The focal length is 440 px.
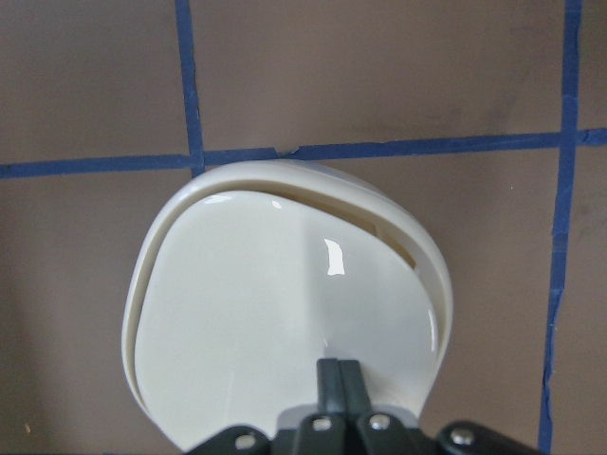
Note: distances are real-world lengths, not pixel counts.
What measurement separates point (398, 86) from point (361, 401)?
0.211m

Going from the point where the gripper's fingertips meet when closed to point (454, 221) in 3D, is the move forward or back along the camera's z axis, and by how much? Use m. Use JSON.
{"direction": "forward", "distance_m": 0.135}

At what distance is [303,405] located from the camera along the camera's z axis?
174mm

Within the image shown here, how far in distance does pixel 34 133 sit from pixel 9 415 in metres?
0.232

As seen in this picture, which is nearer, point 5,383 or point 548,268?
point 548,268

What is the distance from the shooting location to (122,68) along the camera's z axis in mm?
288

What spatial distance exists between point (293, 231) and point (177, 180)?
0.170 m

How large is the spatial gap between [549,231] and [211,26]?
259 millimetres

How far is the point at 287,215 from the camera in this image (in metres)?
0.158

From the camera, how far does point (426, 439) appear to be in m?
0.113

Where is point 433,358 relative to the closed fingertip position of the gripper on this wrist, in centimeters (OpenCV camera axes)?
(3.6, -1.0, 0.4)

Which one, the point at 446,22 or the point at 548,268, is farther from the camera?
the point at 548,268

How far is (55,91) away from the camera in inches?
11.60

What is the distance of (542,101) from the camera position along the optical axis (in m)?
0.275

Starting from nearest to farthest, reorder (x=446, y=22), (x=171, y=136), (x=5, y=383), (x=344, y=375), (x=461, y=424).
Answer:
(x=461, y=424)
(x=344, y=375)
(x=446, y=22)
(x=171, y=136)
(x=5, y=383)

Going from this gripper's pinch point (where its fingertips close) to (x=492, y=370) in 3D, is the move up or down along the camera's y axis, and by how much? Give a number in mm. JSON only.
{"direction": "down", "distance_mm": 45}

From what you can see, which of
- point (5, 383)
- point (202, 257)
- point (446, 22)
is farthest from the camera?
point (5, 383)

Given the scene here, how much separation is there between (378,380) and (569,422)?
0.791 feet

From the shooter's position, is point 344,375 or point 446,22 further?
point 446,22

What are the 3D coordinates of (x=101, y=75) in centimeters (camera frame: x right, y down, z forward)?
(-13.8, -9.9, 29.0)

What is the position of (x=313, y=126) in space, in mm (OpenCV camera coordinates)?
(3, -65, 288)

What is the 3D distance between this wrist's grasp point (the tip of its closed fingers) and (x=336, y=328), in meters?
0.022

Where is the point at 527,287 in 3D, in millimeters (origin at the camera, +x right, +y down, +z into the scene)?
(150, 43, 301)

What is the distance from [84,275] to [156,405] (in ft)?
0.580

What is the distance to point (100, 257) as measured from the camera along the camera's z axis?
1.046 ft

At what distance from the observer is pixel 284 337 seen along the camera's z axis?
0.168 metres

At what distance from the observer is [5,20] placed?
0.286 metres
